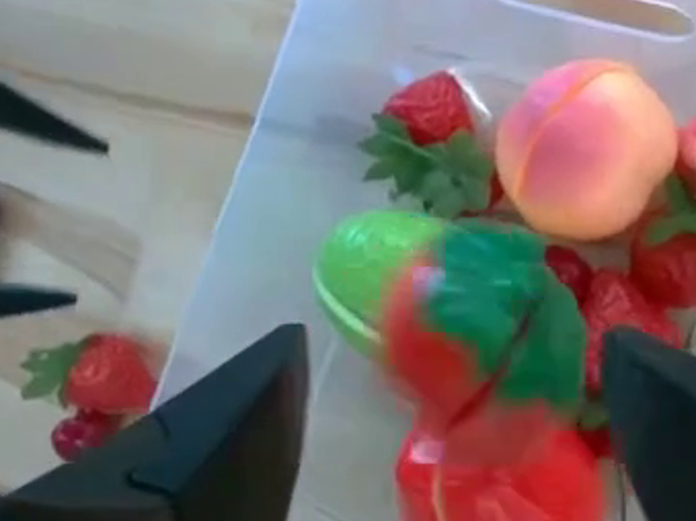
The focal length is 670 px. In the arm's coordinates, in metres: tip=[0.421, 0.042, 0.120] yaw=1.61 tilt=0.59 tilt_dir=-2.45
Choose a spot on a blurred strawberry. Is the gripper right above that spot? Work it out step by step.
Blurred strawberry: pixel (475, 329)
Where the gripper would land: (546, 337)
Gap right in the picture ≈ -0.017 m
Gap up in the picture ≈ 0.002 m
Picture right, in the arm's axes = (cos(yaw), sin(yaw)) = (cos(1.61), sin(1.61)) = (-0.039, 0.999)
Picture up, in the arm's axes = (-sin(yaw), cos(yaw)) = (-0.999, -0.039)
Move = gap right × picture right + gap up × picture up = -0.017 × (-0.039, 0.999) + 0.002 × (-0.999, -0.039) = (-0.001, -0.017) m
Target = tip + move = (0.421, 0.042) + (-0.001, -0.017) = (0.420, 0.025) m
Distance to move = √((-0.001)² + (-0.017)²) = 0.017 m
Lined up (within 0.02 m)? 0.017 < 0.02, so yes
